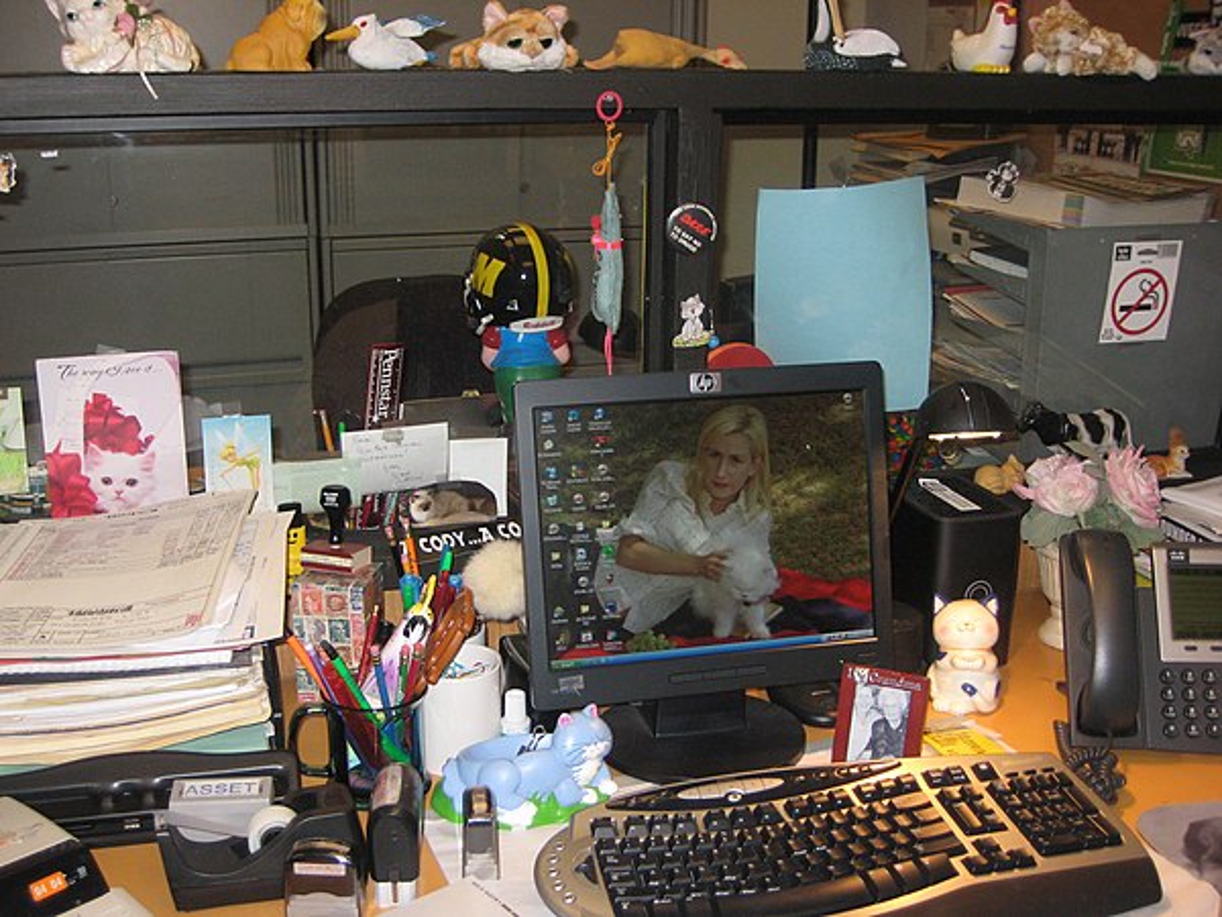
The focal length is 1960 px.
Estimate the extra distance from the camera to the surface at column 1104, row 227 compared with the greeting card with kitten at column 113, row 430.
~0.38 m

How far away does the monitor stand at column 701, row 736 sit from the point where this was shot?
~2.07 m

I want to know how far the umbrella is from the camera.
~2.28 m

Could you estimate how far the surface at column 809, row 583 is from the camera?
~2.06 m

If you stretched a string from the computer monitor at column 719, row 543 straight to the greeting card with kitten at column 113, row 430, how long would it be?
~0.68 m

How far into the scene is the surface at column 650, row 290, counting from the camera?
~2.28 m

